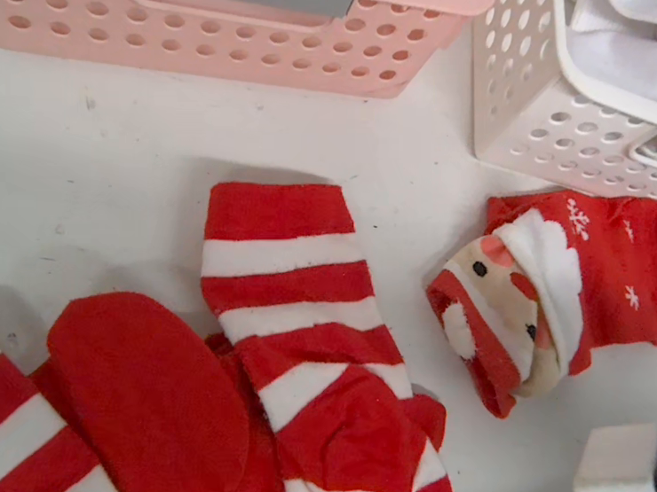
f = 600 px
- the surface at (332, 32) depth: 260 millimetres
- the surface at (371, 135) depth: 309 millimetres
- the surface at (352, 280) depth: 269 millimetres
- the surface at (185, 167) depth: 271 millimetres
